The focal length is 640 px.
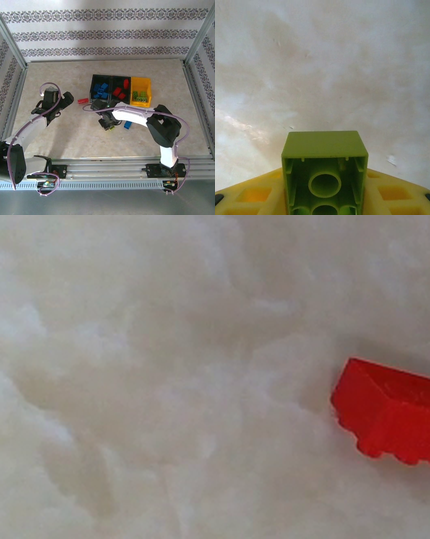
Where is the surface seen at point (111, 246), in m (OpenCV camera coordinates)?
(-0.034, -0.043, 0.213)

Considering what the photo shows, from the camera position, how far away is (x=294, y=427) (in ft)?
0.76

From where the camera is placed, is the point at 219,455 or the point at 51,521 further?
the point at 219,455

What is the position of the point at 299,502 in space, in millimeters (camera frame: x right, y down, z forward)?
(30, 43, 230)

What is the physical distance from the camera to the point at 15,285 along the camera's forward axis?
0.658 feet

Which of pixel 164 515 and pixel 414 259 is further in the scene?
pixel 414 259

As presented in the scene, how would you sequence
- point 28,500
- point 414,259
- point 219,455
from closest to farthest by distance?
point 28,500
point 219,455
point 414,259

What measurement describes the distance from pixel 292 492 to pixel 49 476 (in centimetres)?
8.3

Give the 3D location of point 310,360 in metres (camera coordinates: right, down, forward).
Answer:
(0.036, -0.006, 0.237)

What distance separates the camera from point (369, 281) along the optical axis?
25.0 centimetres

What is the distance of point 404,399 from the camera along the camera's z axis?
0.707 ft

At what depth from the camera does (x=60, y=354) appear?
204 mm

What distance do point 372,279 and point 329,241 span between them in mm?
23

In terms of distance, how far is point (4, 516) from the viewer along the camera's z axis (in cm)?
19.4

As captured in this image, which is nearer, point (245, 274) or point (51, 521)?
point (51, 521)

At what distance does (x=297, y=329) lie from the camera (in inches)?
9.29

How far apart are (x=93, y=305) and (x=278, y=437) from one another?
0.257ft

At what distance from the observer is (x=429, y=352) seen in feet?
0.85

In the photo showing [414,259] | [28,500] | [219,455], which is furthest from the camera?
[414,259]

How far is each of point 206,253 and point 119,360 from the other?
0.05 m

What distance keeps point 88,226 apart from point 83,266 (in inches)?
0.53

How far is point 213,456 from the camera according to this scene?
0.720ft
